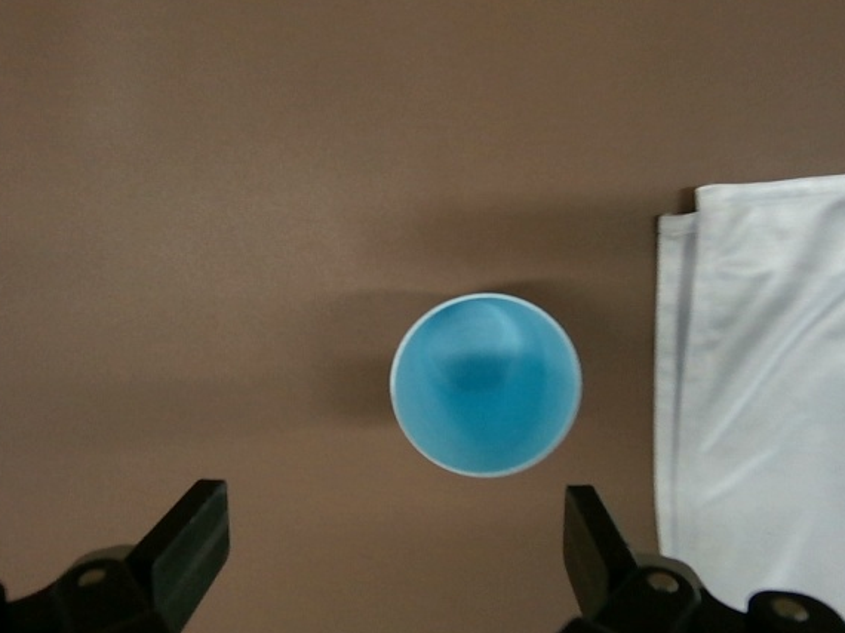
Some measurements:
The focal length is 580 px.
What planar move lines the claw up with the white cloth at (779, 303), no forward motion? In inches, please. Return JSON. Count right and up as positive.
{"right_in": 7.7, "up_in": 1.8}
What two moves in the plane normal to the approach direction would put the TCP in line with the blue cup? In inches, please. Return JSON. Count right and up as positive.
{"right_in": 1.5, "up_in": 0.0}
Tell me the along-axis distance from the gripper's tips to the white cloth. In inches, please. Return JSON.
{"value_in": 5.8}
